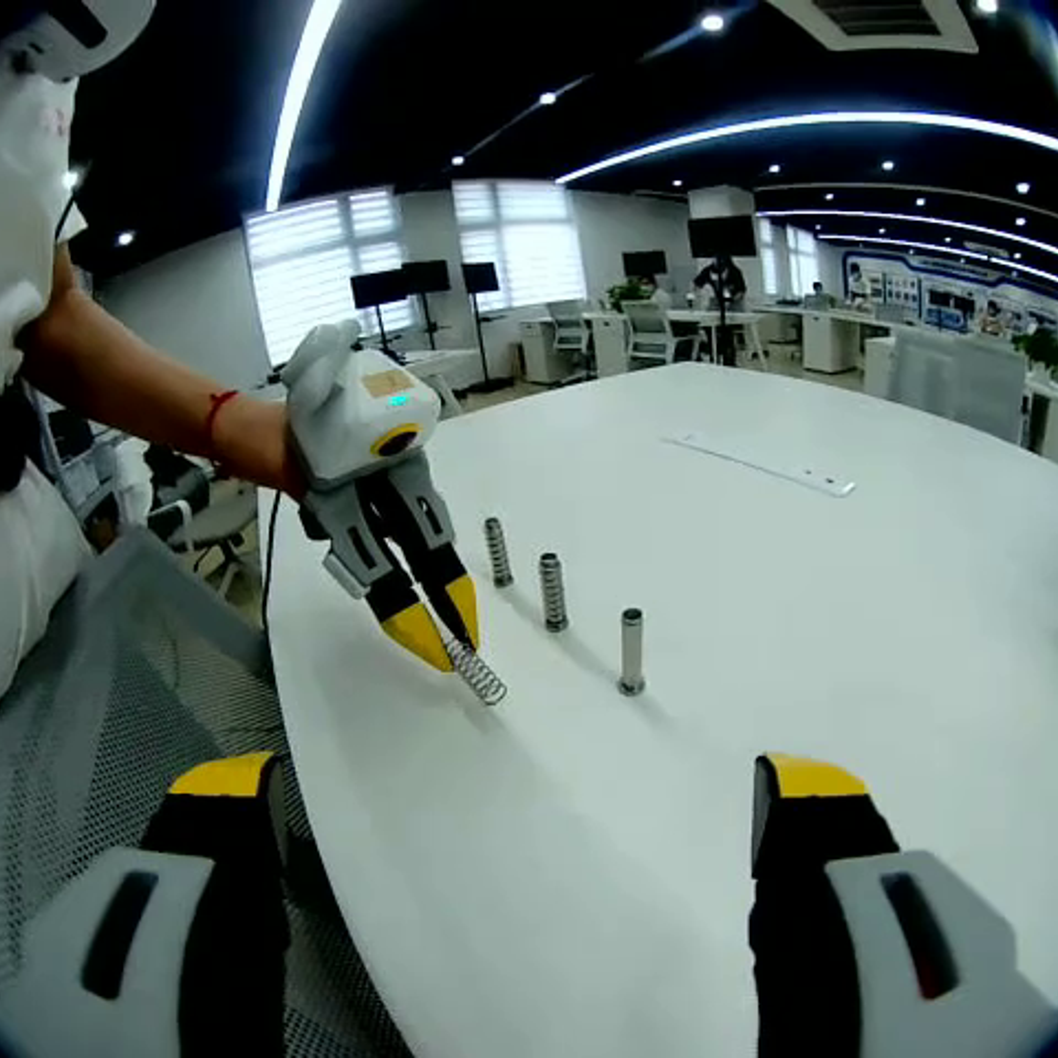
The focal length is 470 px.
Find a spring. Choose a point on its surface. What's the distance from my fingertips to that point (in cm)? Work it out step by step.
Where the fingertips would meet: at (534, 757), depth ≈ 12.5 cm
Spring: at (470, 666), depth ≈ 27.0 cm
Ahead = object depth - fingertip depth = 27.0 - 12.5 = 14.5 cm
Right of the fingertips ≈ -3.4 cm
Down from the fingertips ≈ 1.1 cm
Distance = sqrt(ahead^2 + right^2 + down^2) = sqrt(14.5^2 + (-3.4)^2 + 1.1^2) = 14.9 cm
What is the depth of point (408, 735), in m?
0.271
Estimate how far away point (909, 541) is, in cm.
34.8
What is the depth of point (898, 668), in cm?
23.2
